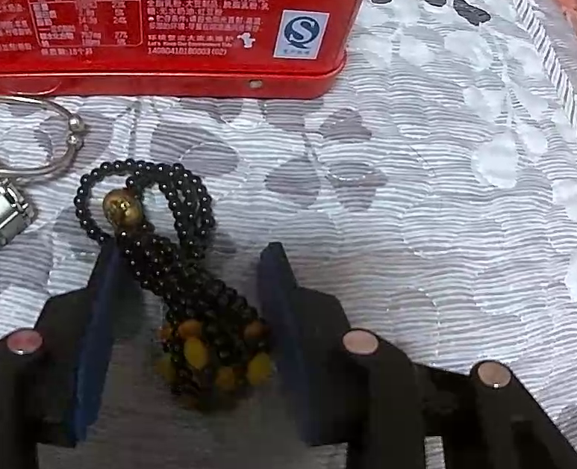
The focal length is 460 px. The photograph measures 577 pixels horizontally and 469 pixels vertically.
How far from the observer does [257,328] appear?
112mm

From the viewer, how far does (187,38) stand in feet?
0.42

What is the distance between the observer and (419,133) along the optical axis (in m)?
0.17

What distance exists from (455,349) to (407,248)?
0.04 m

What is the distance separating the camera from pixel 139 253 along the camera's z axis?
12.0cm

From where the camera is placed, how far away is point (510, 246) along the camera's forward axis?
153mm

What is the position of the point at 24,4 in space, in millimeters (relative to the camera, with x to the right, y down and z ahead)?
(-74, -65, 103)

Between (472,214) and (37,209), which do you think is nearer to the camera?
(37,209)

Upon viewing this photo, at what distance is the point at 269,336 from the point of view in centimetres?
11.1

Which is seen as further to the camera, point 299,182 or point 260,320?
point 299,182

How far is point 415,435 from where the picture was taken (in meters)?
0.06

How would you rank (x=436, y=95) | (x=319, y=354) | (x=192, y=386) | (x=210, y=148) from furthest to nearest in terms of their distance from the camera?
1. (x=436, y=95)
2. (x=210, y=148)
3. (x=192, y=386)
4. (x=319, y=354)

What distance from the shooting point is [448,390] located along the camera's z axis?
8.0 centimetres

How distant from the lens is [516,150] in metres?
0.17

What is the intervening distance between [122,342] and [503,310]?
4.68 inches

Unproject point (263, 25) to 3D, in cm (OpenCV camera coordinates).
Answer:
(-0.6, -6.2, 12.8)

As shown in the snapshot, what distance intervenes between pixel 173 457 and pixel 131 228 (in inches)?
2.53

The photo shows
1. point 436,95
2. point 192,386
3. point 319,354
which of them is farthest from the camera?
point 436,95

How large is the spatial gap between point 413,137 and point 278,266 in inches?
3.34

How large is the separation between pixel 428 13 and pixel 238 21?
12.6 cm

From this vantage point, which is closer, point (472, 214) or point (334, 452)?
point (334, 452)

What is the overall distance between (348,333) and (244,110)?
96 mm

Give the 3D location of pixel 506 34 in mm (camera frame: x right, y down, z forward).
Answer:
(124, -99, 213)
